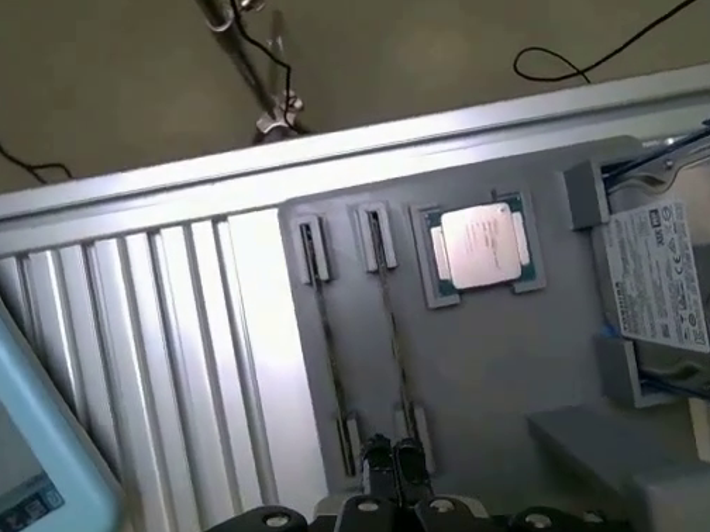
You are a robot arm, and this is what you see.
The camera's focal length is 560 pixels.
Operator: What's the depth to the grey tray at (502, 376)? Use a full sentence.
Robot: From where the picture was taken, the grey tray at (502, 376) is about 305 mm away.
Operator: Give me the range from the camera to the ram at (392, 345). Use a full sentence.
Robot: From where the picture was taken, the ram at (392, 345) is about 306 mm away.
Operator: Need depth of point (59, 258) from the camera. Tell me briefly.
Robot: The camera sees point (59, 258) at a depth of 320 mm.
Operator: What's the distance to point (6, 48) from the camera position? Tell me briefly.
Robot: The range from the camera to point (6, 48) is 1223 mm.
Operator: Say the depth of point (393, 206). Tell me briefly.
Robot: The distance between the lens and point (393, 206) is 310 mm.
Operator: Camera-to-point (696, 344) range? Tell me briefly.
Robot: Point (696, 344) has a depth from the camera of 217 mm.
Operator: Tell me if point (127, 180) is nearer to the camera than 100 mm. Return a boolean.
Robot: False
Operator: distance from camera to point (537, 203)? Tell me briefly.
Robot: The distance between the lens and point (537, 203) is 309 mm.
